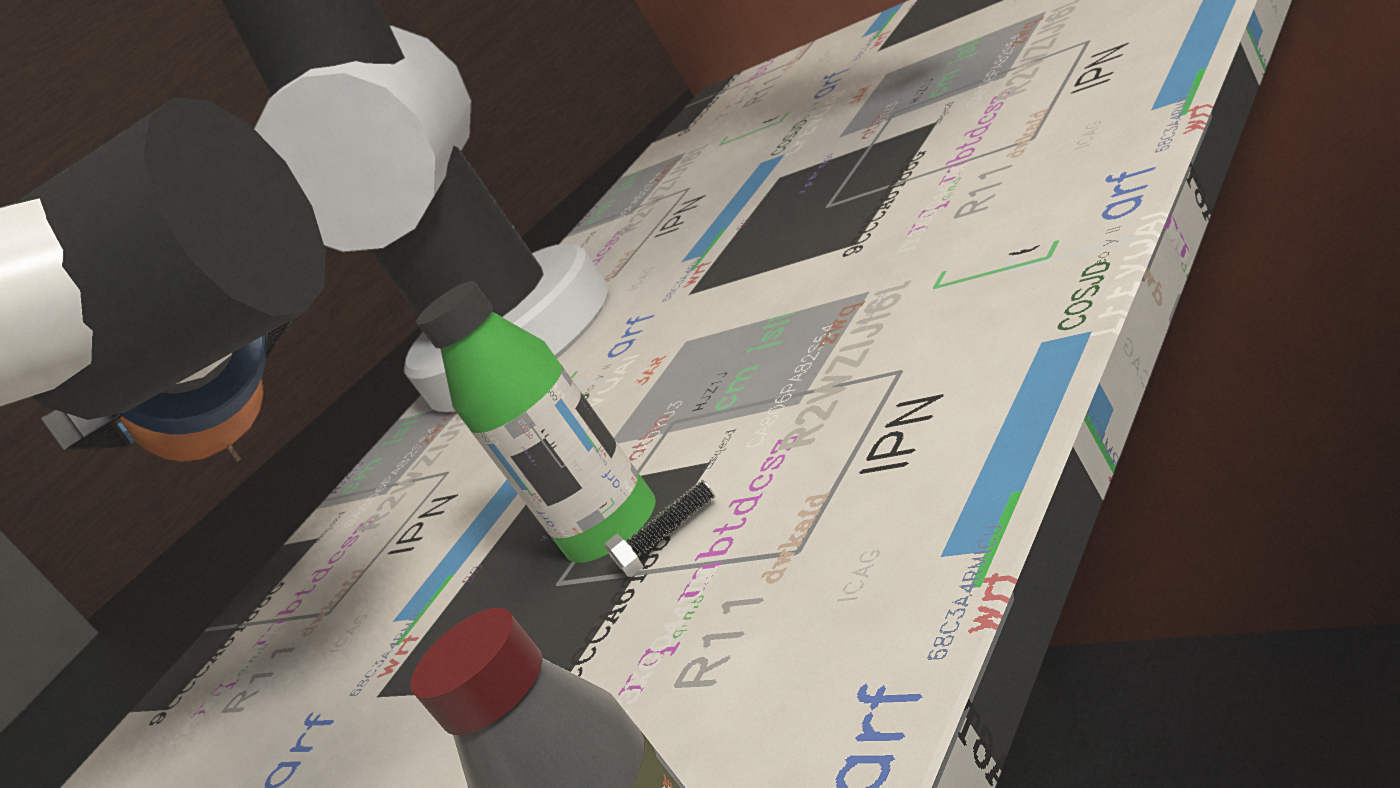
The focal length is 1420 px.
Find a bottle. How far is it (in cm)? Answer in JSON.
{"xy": [536, 425], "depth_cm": 60.0}
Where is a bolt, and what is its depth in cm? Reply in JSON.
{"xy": [657, 528], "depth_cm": 59.9}
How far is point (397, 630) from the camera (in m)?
0.682
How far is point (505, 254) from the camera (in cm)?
88.8
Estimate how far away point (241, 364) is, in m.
0.630
